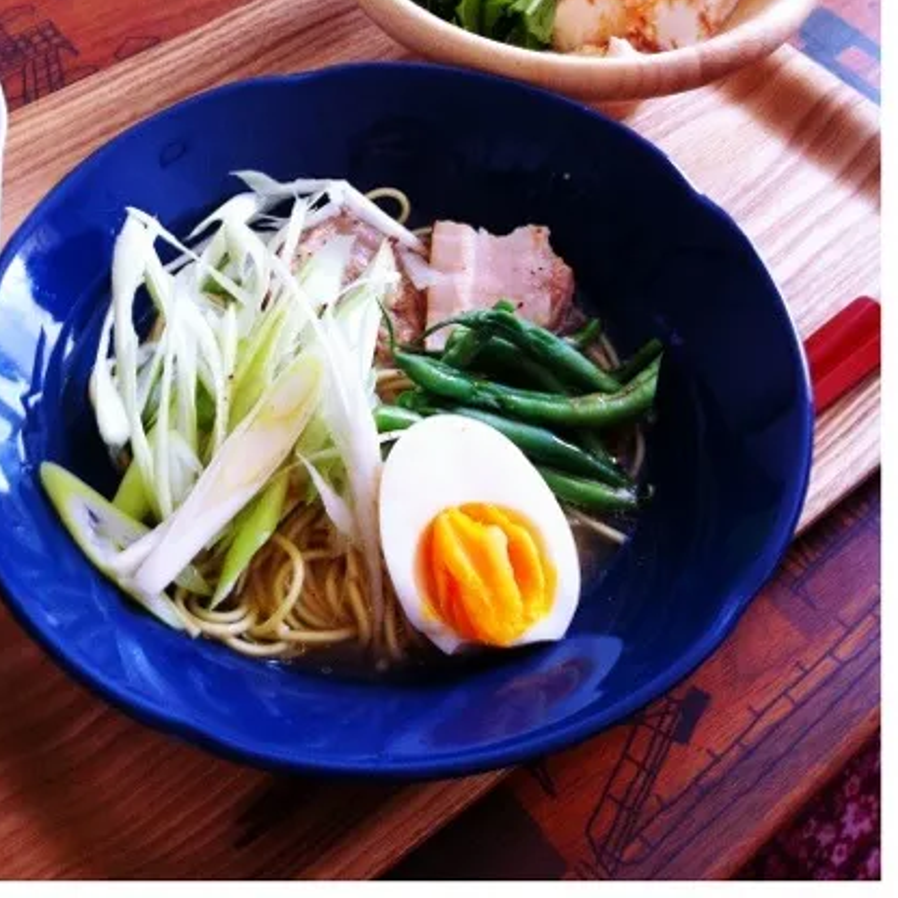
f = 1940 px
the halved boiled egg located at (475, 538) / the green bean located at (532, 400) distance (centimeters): 5
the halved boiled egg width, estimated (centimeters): 4
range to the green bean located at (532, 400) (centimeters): 48
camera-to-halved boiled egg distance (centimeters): 44
